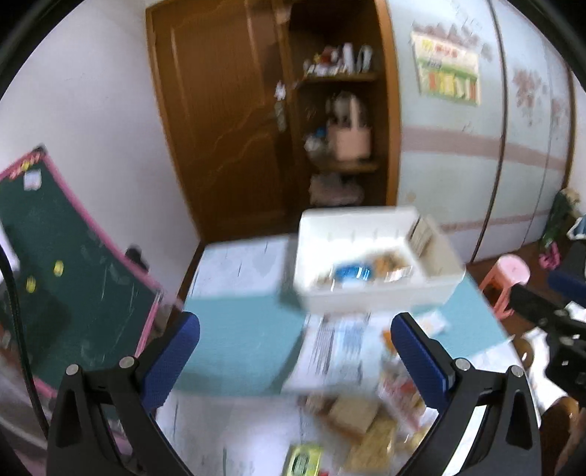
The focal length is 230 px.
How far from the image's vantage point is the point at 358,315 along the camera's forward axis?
15.02 inches

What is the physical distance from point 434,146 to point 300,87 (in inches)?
33.76

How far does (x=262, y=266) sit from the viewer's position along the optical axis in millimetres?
542

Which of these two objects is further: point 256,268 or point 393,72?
point 393,72

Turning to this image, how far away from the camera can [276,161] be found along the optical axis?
58.33 inches

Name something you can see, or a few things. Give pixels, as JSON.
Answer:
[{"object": "green packet", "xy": [302, 462]}]

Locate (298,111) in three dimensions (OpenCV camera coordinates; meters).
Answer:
(0.034, -0.796, 1.282)

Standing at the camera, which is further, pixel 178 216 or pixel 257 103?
pixel 178 216

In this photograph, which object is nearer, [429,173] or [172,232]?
[429,173]

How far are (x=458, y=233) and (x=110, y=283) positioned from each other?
1.67 m

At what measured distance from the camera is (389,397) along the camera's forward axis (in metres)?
0.21

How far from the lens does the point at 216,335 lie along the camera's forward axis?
1.281 feet

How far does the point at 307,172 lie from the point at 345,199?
1.332 feet

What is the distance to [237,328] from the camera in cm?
40.3

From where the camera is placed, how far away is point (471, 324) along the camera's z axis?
317 mm

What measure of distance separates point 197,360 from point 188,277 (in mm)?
1243

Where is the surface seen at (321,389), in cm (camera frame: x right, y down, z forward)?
(3.6, 18.8, 23.7)

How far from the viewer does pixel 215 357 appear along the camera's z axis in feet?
1.15
